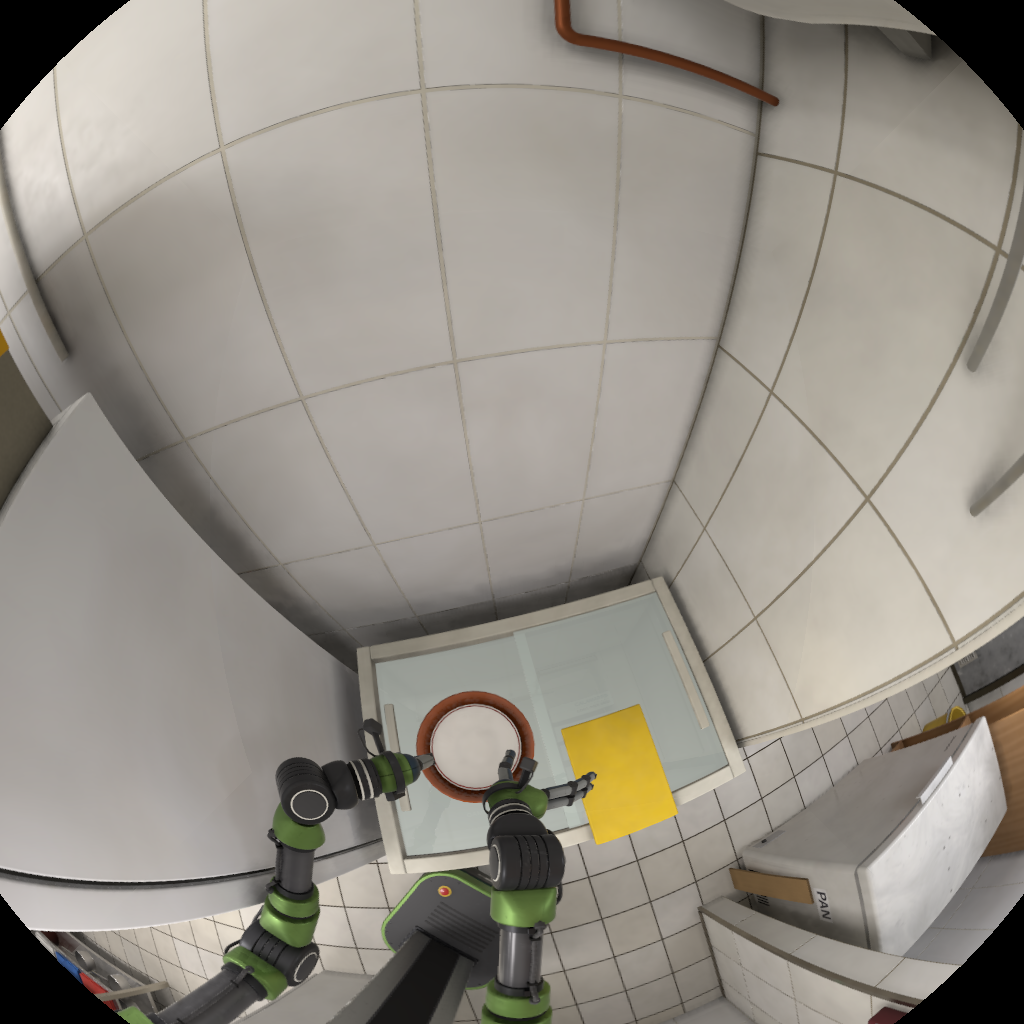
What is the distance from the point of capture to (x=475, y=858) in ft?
1.969

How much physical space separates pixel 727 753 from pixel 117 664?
116.1 cm

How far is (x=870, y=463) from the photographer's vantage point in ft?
1.180

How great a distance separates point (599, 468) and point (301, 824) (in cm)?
83.3

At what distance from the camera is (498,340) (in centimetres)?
54.0

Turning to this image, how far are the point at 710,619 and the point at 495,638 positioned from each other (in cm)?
55.8

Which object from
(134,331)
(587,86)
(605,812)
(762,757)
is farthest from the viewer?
(762,757)

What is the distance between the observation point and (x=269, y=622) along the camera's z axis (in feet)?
2.165

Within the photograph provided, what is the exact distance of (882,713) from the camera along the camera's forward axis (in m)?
1.253

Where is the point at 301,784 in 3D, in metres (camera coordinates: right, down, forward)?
(-0.250, 0.324, 0.329)

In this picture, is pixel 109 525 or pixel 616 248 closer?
pixel 109 525

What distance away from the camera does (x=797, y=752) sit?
4.154 feet

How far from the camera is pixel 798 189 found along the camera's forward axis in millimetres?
298

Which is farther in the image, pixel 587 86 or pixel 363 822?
pixel 363 822

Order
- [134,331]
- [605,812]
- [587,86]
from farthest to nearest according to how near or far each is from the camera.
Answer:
[605,812] > [134,331] > [587,86]

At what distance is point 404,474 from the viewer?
2.295 feet

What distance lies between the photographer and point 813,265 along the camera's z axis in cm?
34.7

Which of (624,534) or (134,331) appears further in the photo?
(624,534)

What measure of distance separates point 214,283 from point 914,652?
1.070 metres

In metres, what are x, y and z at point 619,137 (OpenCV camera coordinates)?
(0.141, -0.491, 0.320)

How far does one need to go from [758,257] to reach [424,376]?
587mm

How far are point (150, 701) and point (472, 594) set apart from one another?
89.6 cm

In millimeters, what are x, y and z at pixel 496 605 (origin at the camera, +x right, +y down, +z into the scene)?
(-50, 300, 1211)
